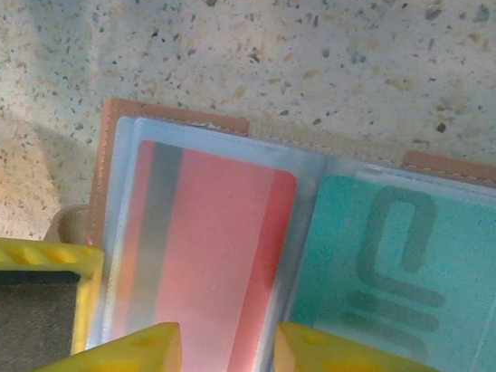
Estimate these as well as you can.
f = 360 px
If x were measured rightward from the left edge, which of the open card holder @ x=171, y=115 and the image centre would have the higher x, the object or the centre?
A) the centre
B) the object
A)
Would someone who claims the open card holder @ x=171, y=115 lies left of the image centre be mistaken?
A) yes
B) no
B)
